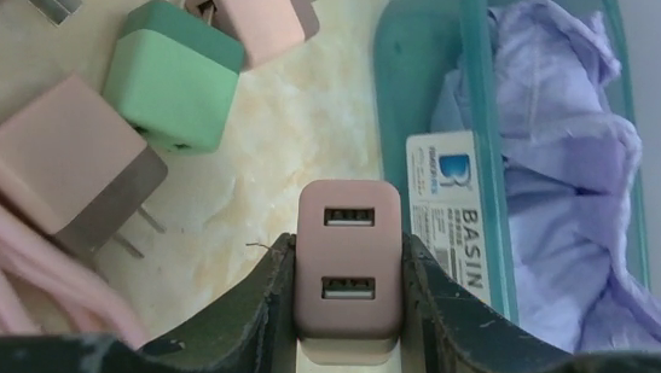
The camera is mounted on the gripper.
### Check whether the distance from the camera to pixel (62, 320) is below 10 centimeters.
No

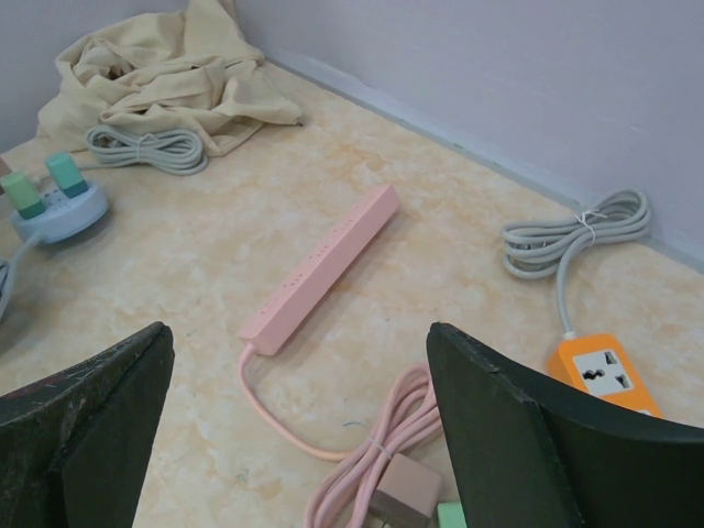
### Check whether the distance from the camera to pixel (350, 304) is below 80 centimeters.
Yes

